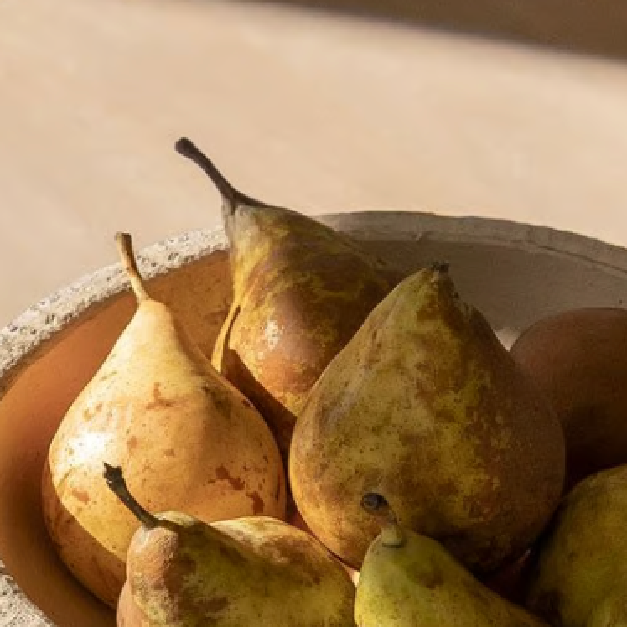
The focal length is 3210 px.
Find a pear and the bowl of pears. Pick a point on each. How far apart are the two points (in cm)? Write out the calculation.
Pear: pixel (155, 445), depth ≈ 93.7 cm
Bowl of pears: pixel (406, 569), depth ≈ 88.3 cm
Offset in the image plane ≈ 7.7 cm
Depth offset = 93.7 - 88.3 = 5.4 cm
Straight-line distance = √(offset in the image plane² + depth offset²) = √(7.7² + 5.4²) = 9.4 cm
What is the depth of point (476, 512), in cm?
91.7
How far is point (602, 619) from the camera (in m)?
0.902
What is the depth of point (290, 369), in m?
0.975
